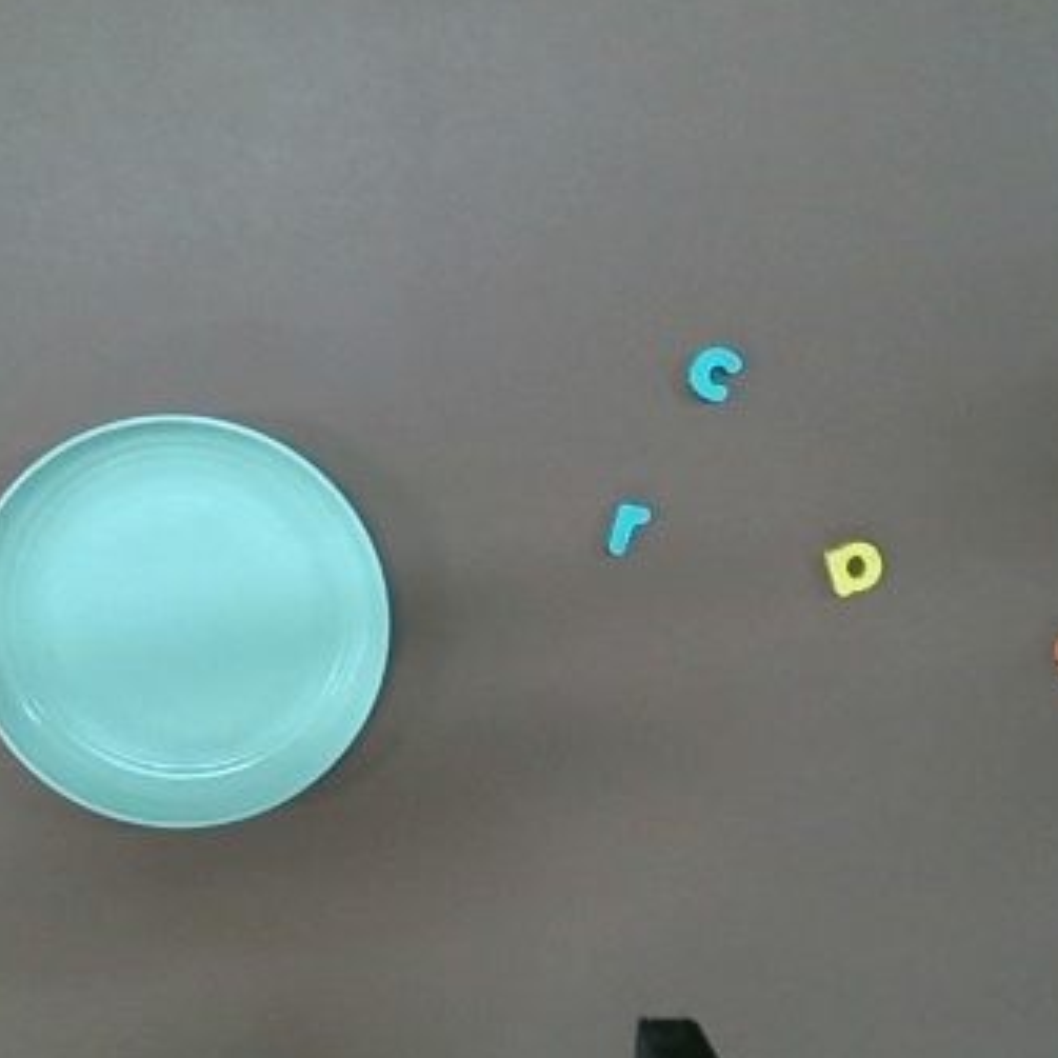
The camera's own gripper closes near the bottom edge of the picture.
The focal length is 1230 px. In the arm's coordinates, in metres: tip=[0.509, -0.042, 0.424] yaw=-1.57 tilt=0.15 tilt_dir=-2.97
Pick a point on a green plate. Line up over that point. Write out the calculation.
Green plate: at (172, 620)
Where the gripper would land: (307, 504)
Error right in the image ≈ -0.067 m
Error up in the image ≈ -0.055 m
Image right, in the arm's axes = (cos(yaw), sin(yaw)) = (cos(-1.57), sin(-1.57)) = (0.001, -1.000)
Image up, in the arm's axes = (-sin(yaw), cos(yaw)) = (1.000, 0.001)
Move = error right × image right + error up × image up = -0.067 × (0.001, -1.000) + (-0.055) × (1.000, 0.001) = (-0.055, 0.067) m
Target = tip + move = (0.509, -0.042) + (-0.055, 0.067) = (0.454, 0.025) m
Length of the move = √((-0.055)² + 0.067²) = 0.087 m
Lined up already (within 0.02 m)? 0.087 ≥ 0.02, so no
